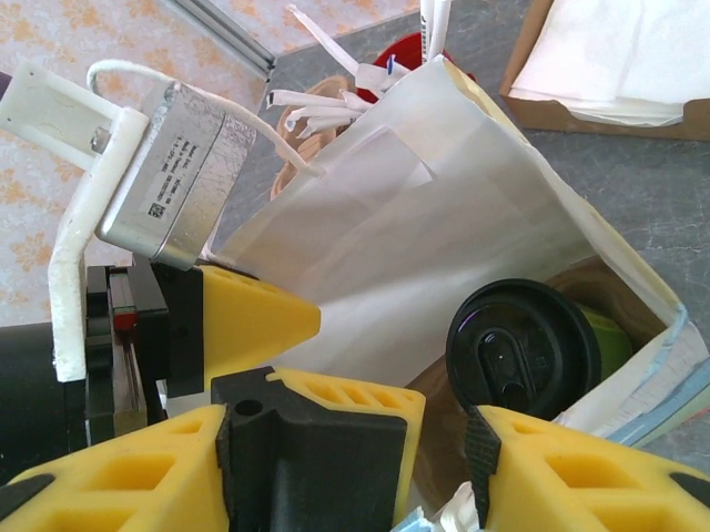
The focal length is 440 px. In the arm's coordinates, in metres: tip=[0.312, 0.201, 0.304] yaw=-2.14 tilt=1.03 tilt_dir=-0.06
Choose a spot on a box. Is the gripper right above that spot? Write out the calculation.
Box: pixel (599, 111)
Where the gripper would land: (391, 426)
Offset right in the picture ~ 0.042 m
Offset up in the picture ~ 0.241 m
Picture right, in the arm's axes = (cos(yaw), sin(yaw)) = (cos(-2.14), sin(-2.14)) = (-0.539, -0.842)
Picture up, in the arm's axes = (-sin(yaw), cos(yaw)) = (0.842, -0.539)
Move = offset right * picture right + offset up * picture up = 0.042 * (-0.539, -0.842) + 0.241 * (0.842, -0.539) = (0.180, -0.165) m
Target = tip + move = (0.312, 0.201) + (0.180, -0.165) = (0.492, 0.036) m
Length of the move = sqrt(0.180**2 + (-0.165)**2) = 0.244 m
Lined up (within 0.02 m)? 0.244 >= 0.02, so no
